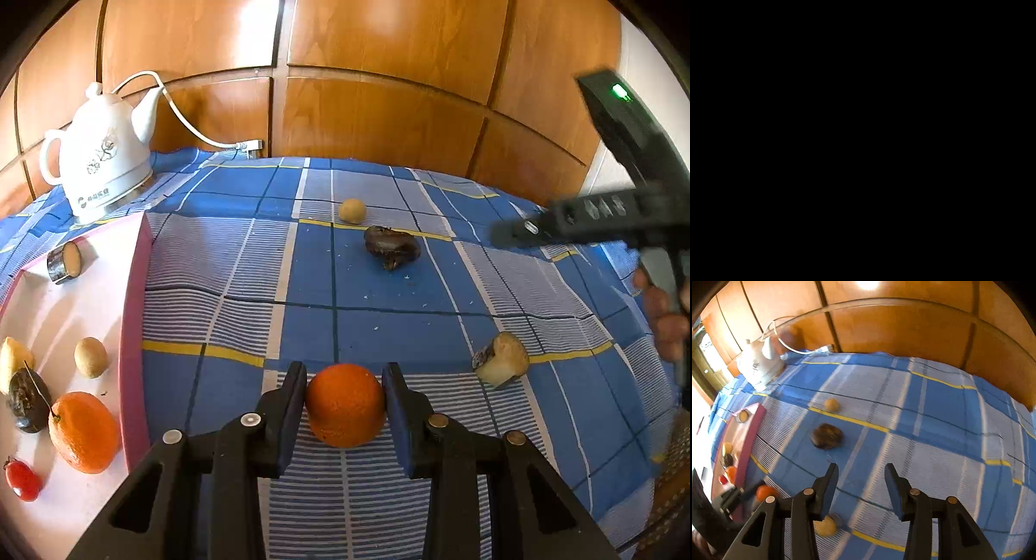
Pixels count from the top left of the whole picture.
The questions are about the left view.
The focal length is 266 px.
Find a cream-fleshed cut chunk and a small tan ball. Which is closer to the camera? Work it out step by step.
Cream-fleshed cut chunk: pixel (501, 360), depth ≈ 13.8 cm
Small tan ball: pixel (352, 211), depth ≈ 25.0 cm
Comparison: 13.8 < 25.0
Answer: cream-fleshed cut chunk
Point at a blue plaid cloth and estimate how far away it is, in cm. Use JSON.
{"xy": [379, 297], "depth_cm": 19.4}
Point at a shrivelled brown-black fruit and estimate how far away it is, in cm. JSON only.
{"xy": [391, 246], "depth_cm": 19.9}
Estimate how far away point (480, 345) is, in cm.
17.3
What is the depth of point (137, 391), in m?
0.101
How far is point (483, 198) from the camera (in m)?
0.385
